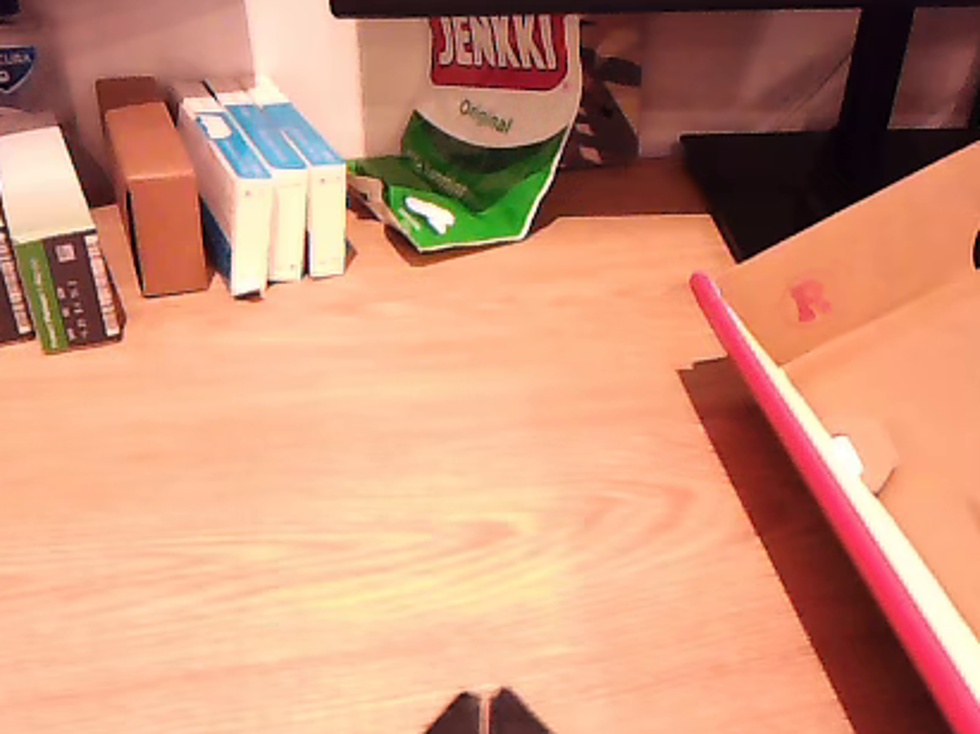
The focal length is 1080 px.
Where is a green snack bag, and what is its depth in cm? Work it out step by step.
Position in the image: (466, 182)
Endpoints: (423, 92), (556, 166)
Size in pixels = √((556 - 423)² + (166 - 92)²) = 152 px
Actual size ≈ 8.1 cm
Distance = focal length × actual size / size in pixels = 1080 × 8.1 / 152 = 57.6 cm
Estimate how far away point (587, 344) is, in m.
0.448
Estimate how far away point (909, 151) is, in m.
0.591
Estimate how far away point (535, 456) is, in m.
0.385
